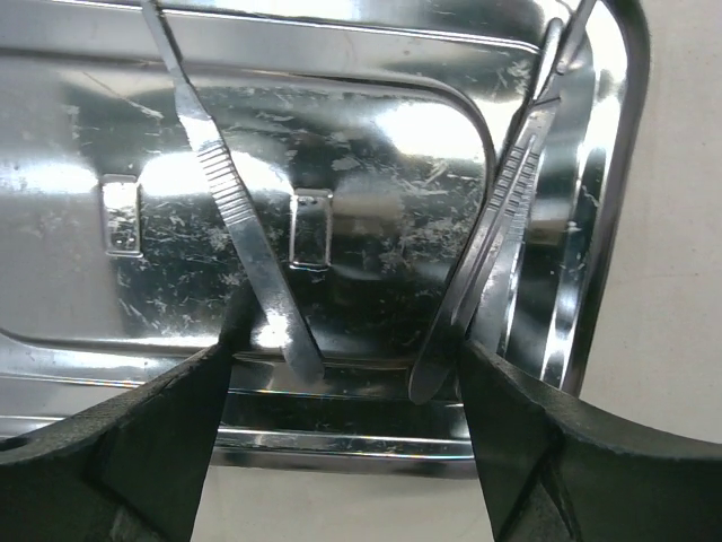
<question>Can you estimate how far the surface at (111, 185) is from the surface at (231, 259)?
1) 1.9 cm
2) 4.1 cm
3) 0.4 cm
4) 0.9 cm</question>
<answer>2) 4.1 cm</answer>
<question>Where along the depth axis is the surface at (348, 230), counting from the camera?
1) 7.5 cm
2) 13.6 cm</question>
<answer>2) 13.6 cm</answer>
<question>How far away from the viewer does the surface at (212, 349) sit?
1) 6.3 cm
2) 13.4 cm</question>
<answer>2) 13.4 cm</answer>
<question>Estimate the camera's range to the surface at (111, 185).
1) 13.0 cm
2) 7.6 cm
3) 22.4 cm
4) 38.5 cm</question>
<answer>1) 13.0 cm</answer>
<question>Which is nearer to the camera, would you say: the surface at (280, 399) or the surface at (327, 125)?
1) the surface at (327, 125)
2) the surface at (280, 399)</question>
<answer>1) the surface at (327, 125)</answer>
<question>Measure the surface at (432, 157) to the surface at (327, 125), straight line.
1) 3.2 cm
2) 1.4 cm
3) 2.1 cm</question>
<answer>1) 3.2 cm</answer>
